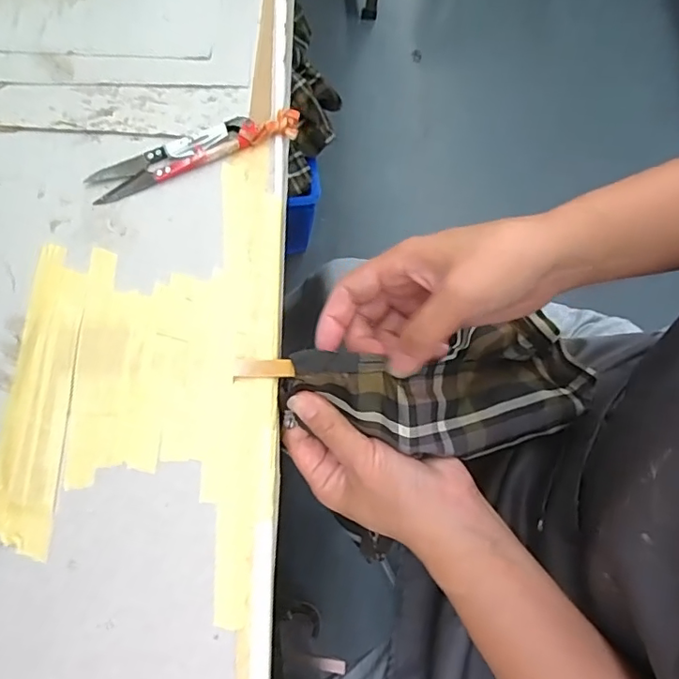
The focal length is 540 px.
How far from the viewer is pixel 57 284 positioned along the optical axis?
29.8 cm

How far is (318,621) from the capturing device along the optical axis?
866 millimetres

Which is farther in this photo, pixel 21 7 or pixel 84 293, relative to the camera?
pixel 21 7

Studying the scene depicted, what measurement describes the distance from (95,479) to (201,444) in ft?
0.174

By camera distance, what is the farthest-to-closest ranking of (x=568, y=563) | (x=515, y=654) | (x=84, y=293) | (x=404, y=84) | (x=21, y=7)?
(x=404, y=84) > (x=21, y=7) > (x=568, y=563) > (x=84, y=293) > (x=515, y=654)

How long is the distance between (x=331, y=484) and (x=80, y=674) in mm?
148

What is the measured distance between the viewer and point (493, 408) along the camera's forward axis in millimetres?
332

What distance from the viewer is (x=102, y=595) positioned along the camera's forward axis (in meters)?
0.243

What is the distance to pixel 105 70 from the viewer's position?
35.5 centimetres

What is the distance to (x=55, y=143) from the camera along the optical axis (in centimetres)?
33.5

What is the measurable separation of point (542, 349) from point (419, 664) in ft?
0.897

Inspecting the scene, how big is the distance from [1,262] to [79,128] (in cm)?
9.9

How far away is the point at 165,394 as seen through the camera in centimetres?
28.1

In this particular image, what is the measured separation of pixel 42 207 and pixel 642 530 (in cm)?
36.2

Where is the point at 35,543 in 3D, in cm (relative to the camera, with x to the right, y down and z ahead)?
(-14.2, 9.5, 25.1)

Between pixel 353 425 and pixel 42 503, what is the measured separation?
161 mm

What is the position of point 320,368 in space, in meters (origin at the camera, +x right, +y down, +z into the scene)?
(-0.010, 0.016, 0.292)

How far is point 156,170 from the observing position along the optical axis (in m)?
0.326

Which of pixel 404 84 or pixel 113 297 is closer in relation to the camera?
pixel 113 297

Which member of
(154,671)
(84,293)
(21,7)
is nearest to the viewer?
(154,671)

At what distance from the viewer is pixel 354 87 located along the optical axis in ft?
4.623

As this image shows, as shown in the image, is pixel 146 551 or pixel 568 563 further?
pixel 568 563

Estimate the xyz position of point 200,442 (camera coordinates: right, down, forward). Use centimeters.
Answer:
(-7.2, 5.3, 27.7)
